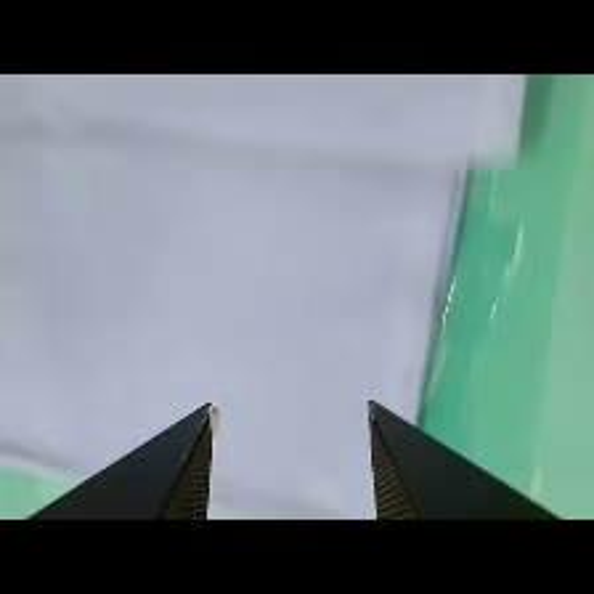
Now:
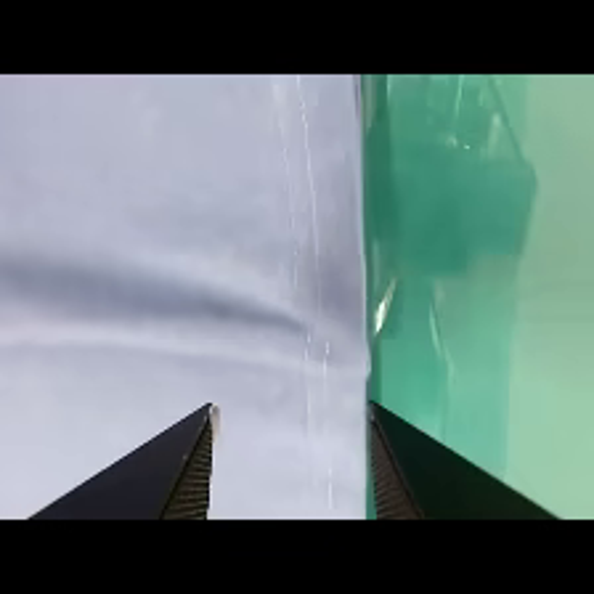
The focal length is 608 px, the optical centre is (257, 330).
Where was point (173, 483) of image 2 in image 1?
on the gripper
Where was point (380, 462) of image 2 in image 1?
on the gripper
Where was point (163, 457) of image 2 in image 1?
on the gripper
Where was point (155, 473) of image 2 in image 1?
on the gripper
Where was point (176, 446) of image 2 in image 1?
on the gripper
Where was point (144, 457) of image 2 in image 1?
on the gripper
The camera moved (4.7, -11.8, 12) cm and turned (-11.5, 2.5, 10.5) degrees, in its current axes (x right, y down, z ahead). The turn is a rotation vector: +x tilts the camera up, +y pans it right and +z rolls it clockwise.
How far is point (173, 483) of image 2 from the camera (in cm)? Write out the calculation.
Same point in image 1: it moves with the camera, so can't triangulate
Depth ≈ 12.6 cm
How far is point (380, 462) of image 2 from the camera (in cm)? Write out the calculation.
Same point in image 1: it moves with the camera, so can't triangulate
Depth ≈ 15.0 cm
